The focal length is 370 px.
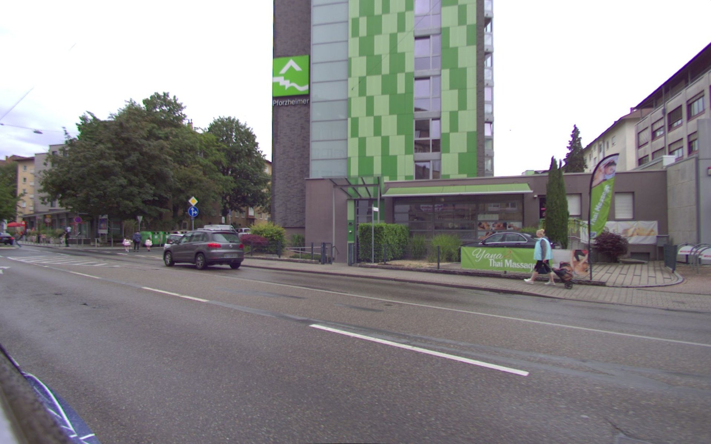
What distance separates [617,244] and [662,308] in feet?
29.2

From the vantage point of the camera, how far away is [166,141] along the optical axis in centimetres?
4816

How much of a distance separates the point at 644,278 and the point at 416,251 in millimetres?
9254

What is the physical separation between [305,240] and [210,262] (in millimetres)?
10574

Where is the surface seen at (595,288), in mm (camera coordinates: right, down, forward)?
(7020, 1889, 10567)

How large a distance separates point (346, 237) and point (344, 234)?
26 cm

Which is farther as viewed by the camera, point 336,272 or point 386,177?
point 386,177

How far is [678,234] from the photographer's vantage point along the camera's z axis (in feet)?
53.7

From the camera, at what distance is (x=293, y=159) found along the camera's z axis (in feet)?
89.6

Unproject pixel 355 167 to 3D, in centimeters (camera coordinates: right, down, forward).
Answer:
(35, -336, 2414)

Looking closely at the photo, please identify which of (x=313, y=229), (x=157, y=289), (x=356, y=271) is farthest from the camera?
(x=313, y=229)

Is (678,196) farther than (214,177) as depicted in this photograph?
No

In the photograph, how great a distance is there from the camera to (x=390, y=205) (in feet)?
70.3

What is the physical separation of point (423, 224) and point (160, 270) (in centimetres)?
1350

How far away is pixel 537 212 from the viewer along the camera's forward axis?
1892cm

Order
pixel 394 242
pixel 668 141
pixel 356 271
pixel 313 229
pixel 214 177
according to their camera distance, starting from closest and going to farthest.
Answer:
pixel 356 271 < pixel 394 242 < pixel 313 229 < pixel 668 141 < pixel 214 177

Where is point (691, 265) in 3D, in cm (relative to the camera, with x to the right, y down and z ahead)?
(1329, 171, 1438)

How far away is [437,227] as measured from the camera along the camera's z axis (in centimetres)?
2308

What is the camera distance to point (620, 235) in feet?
51.8

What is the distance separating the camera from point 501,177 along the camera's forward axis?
765 inches

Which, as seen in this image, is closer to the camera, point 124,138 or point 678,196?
point 678,196

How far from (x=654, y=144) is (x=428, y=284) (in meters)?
41.5

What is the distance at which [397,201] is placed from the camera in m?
23.7
